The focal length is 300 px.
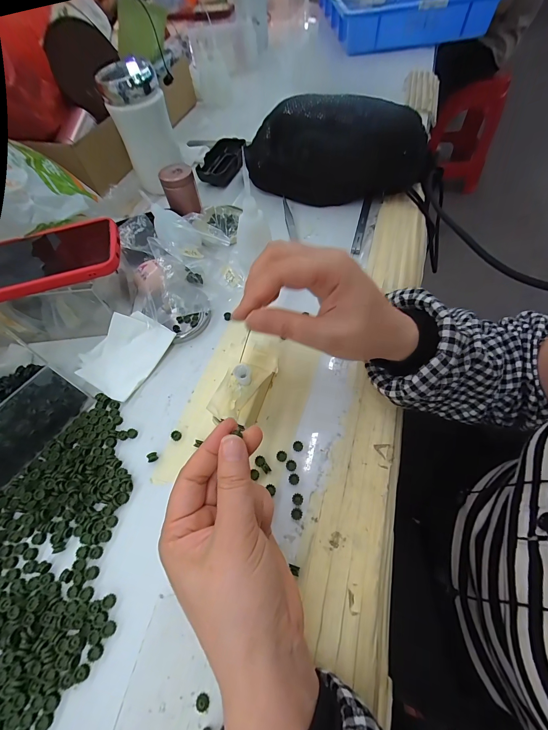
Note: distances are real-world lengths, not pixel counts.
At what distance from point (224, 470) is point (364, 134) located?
0.43 meters

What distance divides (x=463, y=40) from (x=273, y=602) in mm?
1244

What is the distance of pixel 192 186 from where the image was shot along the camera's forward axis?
401 mm

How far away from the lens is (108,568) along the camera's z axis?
8.95 inches

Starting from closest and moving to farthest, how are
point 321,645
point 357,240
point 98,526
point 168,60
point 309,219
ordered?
point 321,645, point 98,526, point 357,240, point 309,219, point 168,60

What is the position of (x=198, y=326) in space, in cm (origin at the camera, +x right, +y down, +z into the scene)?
(-8.7, -4.4, 34.1)

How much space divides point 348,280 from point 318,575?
210mm

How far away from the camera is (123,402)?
0.29 metres

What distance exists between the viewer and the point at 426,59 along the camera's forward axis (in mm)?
828

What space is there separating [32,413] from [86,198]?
280 mm

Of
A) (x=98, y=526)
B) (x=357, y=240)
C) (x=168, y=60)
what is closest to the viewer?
(x=98, y=526)

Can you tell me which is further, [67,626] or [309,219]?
[309,219]

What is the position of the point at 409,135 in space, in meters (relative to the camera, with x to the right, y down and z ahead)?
(0.174, -0.294, 0.380)

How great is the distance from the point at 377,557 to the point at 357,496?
0.04 meters

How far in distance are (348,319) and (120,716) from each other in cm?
29.2

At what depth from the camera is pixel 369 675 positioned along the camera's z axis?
18.7cm

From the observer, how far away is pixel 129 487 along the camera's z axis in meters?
0.25

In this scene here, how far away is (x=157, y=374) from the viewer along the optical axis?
0.31m

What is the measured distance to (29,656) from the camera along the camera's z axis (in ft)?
0.65

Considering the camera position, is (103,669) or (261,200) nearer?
(103,669)

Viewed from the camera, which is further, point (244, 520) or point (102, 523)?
point (102, 523)

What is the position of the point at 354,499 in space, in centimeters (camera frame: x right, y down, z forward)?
(6.5, 10.9, 24.0)

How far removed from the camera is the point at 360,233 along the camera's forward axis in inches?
15.22
